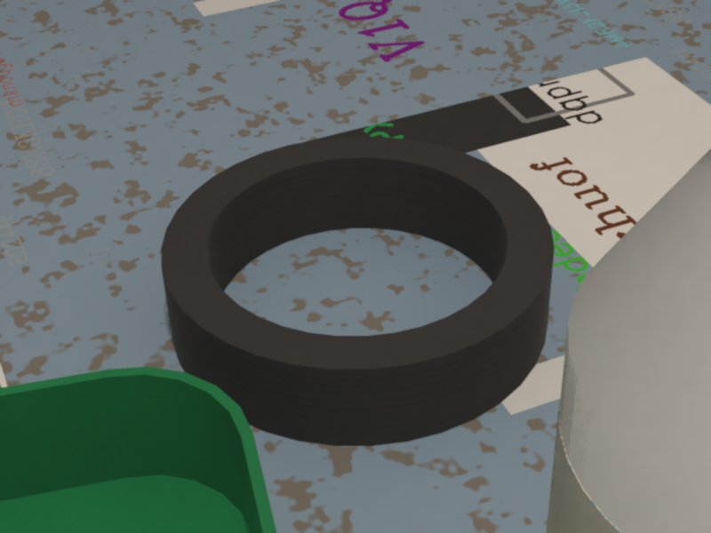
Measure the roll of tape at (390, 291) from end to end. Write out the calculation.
Physical size ≈ 9.2 cm
Opposite edges: (165, 291), (549, 291)
Size in pixels = 549 − 165 = 384 px
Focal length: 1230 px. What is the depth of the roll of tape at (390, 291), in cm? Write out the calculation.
Depth = focal length × physical size ÷ size in pixels = 1230 × 9.2 ÷ 384 = 29.5 cm
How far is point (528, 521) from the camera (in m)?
0.268
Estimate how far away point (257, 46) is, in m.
0.448
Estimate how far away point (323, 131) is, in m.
0.400
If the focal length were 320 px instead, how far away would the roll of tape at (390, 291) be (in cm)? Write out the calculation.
Depth = focal length × physical size ÷ size in pixels = 320 × 9.2 ÷ 384 = 7.7 cm
